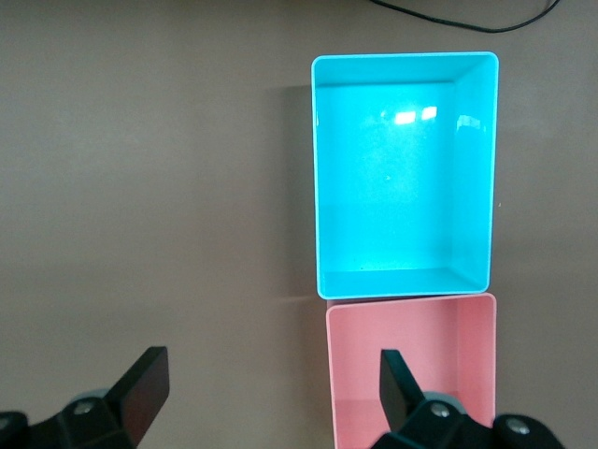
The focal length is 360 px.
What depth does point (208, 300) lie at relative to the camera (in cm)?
59.9

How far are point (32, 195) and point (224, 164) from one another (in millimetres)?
312

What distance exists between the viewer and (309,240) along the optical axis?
1.934 feet

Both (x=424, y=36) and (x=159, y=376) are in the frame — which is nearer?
(x=159, y=376)

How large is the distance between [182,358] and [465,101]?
24.08 inches

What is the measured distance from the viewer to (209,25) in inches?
21.35

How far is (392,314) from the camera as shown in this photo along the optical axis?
0.607m

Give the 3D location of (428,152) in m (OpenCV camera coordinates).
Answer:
(0.203, -0.117, 0.576)

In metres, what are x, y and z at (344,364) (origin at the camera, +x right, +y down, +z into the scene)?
(0.073, 0.237, 0.617)

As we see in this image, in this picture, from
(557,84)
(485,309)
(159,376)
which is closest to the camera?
(159,376)

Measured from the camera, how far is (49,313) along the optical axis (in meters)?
0.597

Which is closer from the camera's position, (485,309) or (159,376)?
(159,376)

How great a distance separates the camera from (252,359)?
2.017 feet

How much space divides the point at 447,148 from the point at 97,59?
1.835ft

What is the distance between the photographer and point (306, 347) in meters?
0.614

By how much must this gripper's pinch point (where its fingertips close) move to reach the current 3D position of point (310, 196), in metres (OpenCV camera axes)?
(0.026, -0.106, 0.416)

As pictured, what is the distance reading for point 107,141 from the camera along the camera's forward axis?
56.2cm

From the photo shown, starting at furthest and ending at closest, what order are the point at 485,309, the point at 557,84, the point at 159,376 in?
the point at 557,84 > the point at 485,309 > the point at 159,376

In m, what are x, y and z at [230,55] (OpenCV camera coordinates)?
(-0.108, -0.260, 0.549)

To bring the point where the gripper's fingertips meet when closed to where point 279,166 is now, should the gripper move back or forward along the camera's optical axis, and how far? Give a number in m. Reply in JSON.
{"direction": "forward", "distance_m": 0.409}

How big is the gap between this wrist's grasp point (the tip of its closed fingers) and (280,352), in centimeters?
47.7

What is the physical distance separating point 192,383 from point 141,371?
21.83 inches

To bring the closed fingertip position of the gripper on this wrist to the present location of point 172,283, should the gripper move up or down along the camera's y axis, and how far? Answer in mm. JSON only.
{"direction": "down", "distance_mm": 36}

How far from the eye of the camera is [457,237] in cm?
57.4

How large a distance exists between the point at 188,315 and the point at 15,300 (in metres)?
0.286

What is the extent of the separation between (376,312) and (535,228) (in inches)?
11.76

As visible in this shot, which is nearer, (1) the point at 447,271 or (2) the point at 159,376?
(2) the point at 159,376
